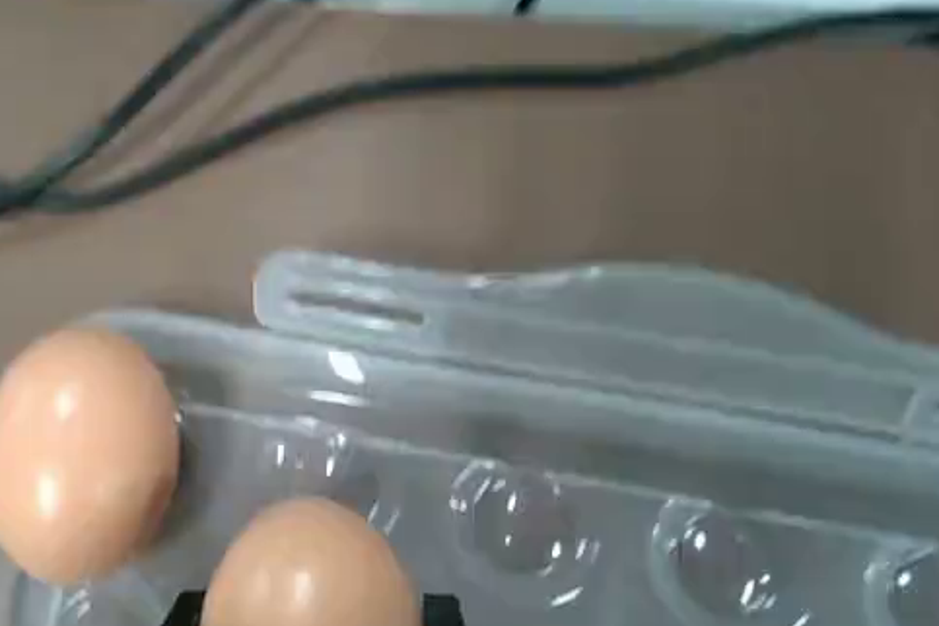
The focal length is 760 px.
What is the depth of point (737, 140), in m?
0.20
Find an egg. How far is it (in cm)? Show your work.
Pixel: (78, 444)
Opposite edges: (77, 327), (77, 580)
Apparent span = 580 − 327 = 253 px
True span ≈ 5.7 cm
Depth = focal length × true span / apparent span = 760 × 5.7 / 253 = 17.1 cm
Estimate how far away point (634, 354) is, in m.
0.19
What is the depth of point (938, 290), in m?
0.19
